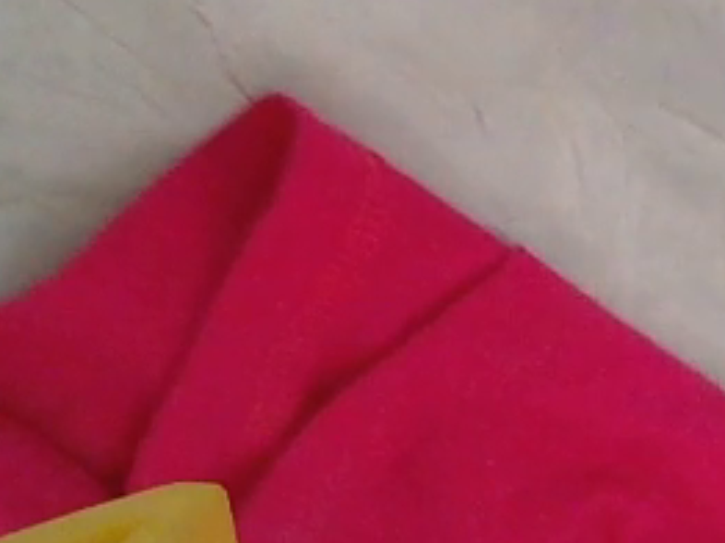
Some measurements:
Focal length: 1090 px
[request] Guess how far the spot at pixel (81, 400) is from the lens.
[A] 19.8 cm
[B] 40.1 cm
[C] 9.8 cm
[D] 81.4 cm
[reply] A
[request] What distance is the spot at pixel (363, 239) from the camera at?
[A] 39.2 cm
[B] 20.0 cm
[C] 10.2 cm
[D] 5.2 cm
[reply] B
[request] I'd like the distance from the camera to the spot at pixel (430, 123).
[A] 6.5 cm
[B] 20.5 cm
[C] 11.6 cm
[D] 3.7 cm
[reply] B
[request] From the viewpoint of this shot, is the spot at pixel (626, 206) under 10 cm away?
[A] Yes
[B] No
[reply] B
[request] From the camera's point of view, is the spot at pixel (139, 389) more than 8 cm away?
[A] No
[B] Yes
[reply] B
